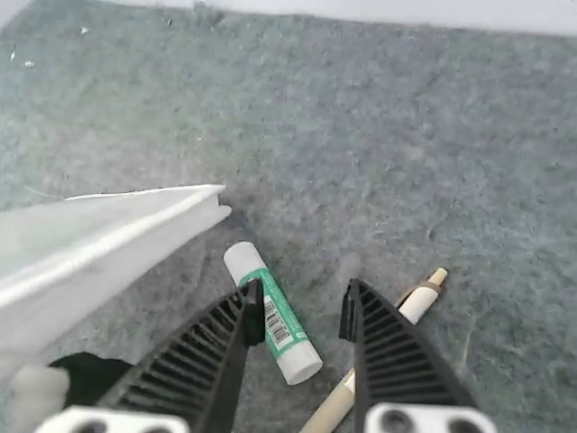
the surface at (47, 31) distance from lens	46.0cm
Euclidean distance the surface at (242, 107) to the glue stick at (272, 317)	16.9cm
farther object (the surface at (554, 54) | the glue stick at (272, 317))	The surface at (554, 54)
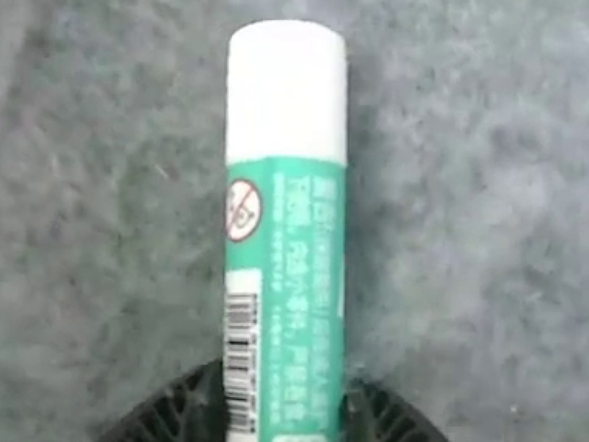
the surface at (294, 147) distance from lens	12.5cm
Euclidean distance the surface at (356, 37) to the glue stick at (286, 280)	4.9cm
